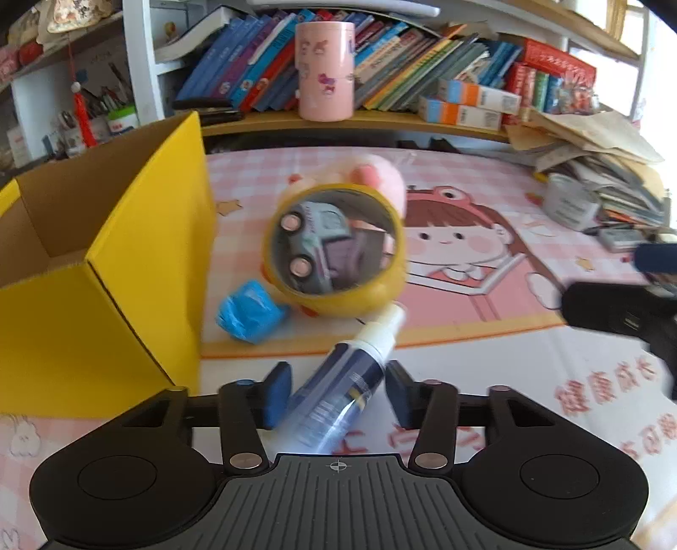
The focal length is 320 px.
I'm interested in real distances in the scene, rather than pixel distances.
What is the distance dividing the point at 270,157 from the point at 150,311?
14.05 inches

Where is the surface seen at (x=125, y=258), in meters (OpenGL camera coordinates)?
(-0.084, 0.013, -0.103)

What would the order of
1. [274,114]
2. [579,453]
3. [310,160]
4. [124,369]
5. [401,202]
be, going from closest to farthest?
[579,453], [124,369], [401,202], [310,160], [274,114]

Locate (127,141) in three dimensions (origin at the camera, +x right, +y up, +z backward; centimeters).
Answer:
(-17.6, 12.4, -19.6)

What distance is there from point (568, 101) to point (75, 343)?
0.730 m

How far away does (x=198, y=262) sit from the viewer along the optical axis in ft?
0.712

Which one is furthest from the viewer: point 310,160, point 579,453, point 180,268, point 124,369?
point 310,160

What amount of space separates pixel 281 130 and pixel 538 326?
1.548 ft

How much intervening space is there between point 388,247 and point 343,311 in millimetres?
45

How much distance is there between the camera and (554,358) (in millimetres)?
191

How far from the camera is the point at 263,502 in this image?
0.048 meters

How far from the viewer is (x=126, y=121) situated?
436mm

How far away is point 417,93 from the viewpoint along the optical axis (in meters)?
0.466

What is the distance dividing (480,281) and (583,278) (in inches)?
5.31

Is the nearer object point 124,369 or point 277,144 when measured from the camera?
point 124,369

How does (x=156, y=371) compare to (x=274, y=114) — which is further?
(x=274, y=114)

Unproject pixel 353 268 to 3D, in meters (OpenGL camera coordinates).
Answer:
(0.008, 0.013, -0.181)

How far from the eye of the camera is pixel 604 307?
0.084 m

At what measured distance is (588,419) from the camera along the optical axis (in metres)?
0.154

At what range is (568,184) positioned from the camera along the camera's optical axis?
324mm

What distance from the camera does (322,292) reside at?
0.591ft

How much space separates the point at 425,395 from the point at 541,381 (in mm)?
138

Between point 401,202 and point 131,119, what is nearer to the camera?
point 401,202
